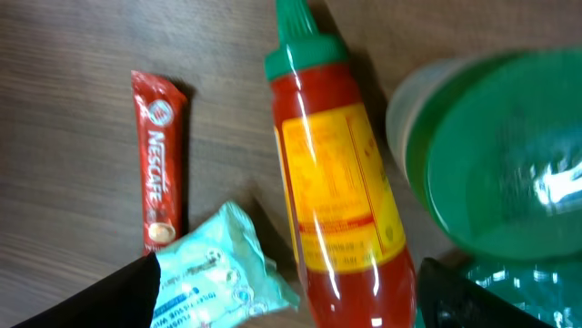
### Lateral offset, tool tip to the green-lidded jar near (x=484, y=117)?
5.6 cm to the right

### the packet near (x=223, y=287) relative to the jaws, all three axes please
4.0 cm to the left / 7.4 cm down / 6.2 cm forward

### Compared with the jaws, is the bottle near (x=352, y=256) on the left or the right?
Right

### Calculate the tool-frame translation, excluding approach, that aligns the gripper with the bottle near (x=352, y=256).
2.9 cm to the right / 2.2 cm down

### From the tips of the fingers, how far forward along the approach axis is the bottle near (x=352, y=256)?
3.1 cm

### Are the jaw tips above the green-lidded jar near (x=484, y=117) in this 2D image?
No

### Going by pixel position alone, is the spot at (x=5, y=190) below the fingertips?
No

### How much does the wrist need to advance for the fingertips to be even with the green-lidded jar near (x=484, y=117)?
1.0 cm

